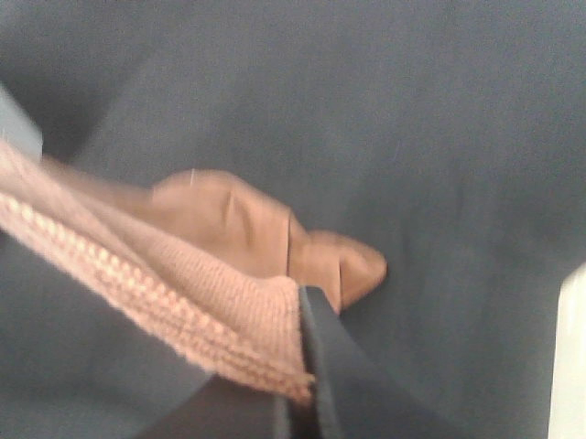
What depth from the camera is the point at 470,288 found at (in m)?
0.46

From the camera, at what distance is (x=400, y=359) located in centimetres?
44.4

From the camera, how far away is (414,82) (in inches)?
21.23

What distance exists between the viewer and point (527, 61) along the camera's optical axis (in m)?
0.54

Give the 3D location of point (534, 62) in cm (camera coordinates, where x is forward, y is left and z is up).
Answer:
(54.3, -28.3, 16.6)

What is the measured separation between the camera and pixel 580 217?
1.571ft

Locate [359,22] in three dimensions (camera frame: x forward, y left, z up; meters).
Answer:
(0.566, -0.081, 0.223)

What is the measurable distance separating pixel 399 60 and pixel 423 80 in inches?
1.50

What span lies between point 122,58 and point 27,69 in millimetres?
115

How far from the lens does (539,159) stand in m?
0.50

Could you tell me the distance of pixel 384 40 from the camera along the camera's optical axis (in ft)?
1.83

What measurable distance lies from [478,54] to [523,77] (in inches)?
2.26

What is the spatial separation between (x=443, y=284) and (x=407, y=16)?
12.93 inches

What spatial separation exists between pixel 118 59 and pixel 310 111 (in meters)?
0.24

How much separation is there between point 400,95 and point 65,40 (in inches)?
16.38

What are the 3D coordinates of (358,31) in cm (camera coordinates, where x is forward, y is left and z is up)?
(56.2, -8.0, 21.0)

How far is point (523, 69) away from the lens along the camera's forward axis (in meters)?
0.54

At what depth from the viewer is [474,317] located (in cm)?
45.1
